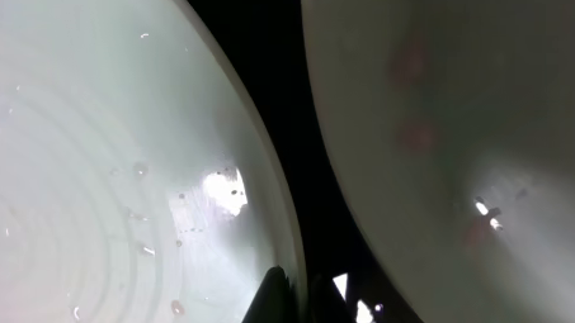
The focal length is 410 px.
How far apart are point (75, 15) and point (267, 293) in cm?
6.9

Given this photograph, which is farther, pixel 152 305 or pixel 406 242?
pixel 152 305

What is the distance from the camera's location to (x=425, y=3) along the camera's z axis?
0.075m

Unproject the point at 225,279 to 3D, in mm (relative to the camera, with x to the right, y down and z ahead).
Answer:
(-15, 28, 100)

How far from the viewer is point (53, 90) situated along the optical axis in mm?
92

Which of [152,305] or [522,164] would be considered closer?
[522,164]

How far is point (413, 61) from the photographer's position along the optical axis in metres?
0.077

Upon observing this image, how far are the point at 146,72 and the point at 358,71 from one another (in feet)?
0.145

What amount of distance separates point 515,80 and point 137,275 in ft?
0.313

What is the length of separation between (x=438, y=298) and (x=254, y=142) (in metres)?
0.053

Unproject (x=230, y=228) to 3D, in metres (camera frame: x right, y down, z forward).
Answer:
(-0.013, 0.015, 0.095)

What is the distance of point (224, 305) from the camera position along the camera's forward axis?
10.3 centimetres

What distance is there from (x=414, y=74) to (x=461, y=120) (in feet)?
0.044

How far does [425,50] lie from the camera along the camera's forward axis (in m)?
0.077

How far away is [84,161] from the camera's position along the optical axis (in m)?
0.096

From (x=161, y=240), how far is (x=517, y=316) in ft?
0.270

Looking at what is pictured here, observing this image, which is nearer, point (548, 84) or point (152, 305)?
point (548, 84)

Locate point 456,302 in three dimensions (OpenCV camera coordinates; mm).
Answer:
(37, 31, 92)

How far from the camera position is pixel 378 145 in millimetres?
80

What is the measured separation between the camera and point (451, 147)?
80 mm

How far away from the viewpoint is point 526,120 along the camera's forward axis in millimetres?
78
